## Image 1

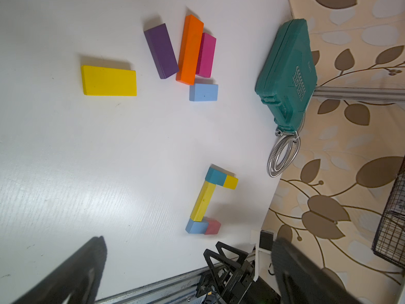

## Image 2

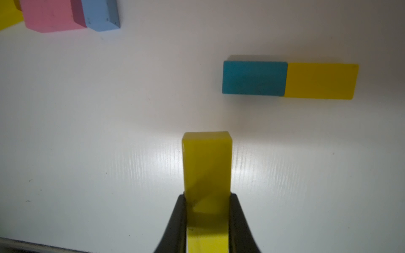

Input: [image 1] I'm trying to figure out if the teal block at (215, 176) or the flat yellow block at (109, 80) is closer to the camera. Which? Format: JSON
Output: {"value": "flat yellow block"}
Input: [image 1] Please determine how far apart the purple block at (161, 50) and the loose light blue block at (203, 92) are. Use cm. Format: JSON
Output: {"value_cm": 9.9}
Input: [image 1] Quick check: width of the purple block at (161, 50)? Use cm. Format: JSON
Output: {"value_cm": 3.2}
